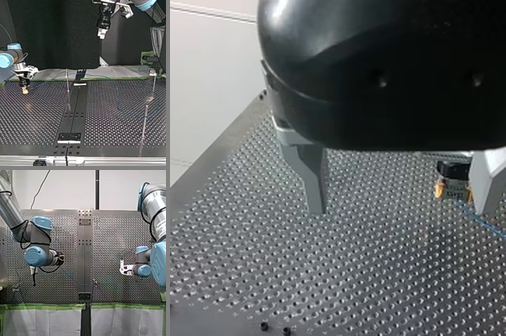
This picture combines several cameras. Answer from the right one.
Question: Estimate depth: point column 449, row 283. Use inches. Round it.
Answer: 25 inches

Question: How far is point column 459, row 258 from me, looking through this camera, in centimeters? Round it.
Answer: 68 centimeters

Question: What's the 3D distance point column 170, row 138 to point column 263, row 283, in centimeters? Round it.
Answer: 154 centimeters

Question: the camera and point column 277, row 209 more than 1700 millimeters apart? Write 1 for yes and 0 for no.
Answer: 0

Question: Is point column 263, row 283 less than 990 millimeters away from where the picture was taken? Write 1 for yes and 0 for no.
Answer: 1

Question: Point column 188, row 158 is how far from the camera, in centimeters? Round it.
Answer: 203 centimeters

